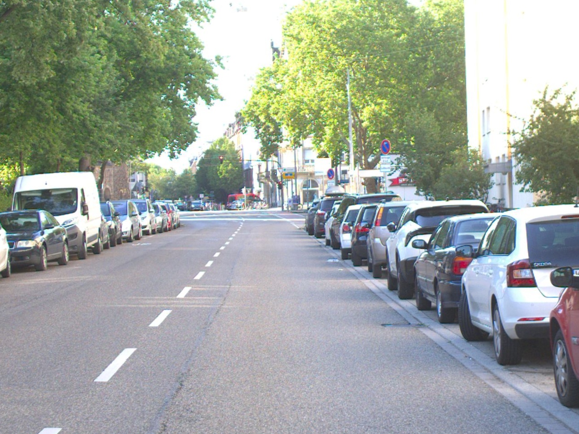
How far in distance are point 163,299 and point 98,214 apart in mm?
17404

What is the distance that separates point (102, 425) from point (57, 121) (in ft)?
174

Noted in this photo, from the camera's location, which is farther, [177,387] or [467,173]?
[467,173]

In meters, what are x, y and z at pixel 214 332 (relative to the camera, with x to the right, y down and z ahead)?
(-0.93, 1.42, 19.15)

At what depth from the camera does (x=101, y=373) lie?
14785 millimetres

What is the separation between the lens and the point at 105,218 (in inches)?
1728

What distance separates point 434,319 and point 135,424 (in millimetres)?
10652

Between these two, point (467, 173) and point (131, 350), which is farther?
point (467, 173)

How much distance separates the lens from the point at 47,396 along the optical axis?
42.5 feet

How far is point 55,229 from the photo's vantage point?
1505 inches

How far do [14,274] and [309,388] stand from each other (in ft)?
61.7

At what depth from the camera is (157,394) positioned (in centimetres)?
1304

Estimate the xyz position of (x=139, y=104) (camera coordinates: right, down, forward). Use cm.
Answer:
(-730, -547, 7574)

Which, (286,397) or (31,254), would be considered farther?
(31,254)

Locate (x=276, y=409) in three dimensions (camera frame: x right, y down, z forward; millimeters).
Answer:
(-99, 1479, 12033)

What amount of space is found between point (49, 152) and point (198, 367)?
6081cm

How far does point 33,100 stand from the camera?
61633mm

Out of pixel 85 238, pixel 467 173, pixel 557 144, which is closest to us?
pixel 85 238

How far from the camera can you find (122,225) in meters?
54.0

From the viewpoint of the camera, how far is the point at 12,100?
6134cm

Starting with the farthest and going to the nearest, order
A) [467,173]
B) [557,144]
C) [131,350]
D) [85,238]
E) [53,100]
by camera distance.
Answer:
[467,173] > [53,100] > [557,144] > [85,238] > [131,350]

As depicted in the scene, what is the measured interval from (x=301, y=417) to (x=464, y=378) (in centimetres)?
285

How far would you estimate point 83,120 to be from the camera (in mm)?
64074
